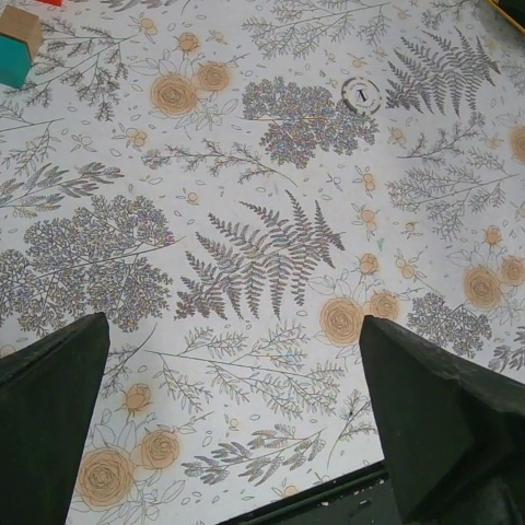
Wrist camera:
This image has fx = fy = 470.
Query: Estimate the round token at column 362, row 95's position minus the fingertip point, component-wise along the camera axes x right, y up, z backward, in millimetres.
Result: 117, 181, -294
